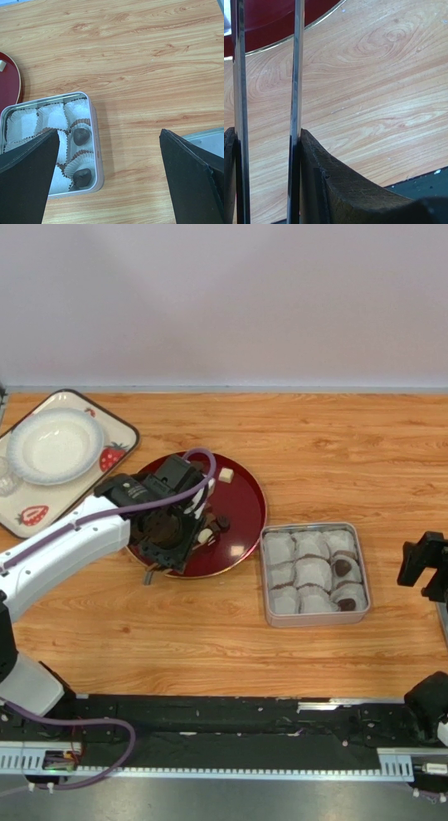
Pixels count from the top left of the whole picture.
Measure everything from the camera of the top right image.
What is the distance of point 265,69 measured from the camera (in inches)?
9.41

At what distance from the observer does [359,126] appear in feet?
0.957

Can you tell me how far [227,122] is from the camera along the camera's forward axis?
258 mm

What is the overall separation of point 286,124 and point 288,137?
0.60 inches

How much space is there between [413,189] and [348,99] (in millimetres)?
146

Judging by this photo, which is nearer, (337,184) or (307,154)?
(337,184)

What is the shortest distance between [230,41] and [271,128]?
95 millimetres

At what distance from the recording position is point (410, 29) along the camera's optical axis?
249 mm

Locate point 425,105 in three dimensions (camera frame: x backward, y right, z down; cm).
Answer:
(-29.4, 8.0, -0.7)

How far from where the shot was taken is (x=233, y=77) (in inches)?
9.16

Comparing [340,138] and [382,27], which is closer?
[382,27]

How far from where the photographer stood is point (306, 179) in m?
0.119

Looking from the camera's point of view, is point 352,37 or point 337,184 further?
point 352,37

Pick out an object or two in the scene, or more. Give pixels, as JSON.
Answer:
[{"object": "tong blades", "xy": [239, 35]}]

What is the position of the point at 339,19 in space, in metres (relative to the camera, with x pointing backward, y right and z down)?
(-0.231, 0.002, -0.072)

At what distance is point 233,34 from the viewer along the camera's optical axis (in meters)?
0.204

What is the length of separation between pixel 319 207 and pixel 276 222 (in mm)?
284

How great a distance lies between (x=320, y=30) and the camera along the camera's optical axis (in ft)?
0.761
